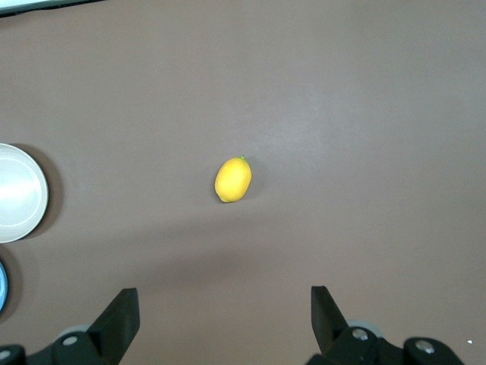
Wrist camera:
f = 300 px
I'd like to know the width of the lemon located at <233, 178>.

~0.064 m

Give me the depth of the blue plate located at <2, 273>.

~0.600 m

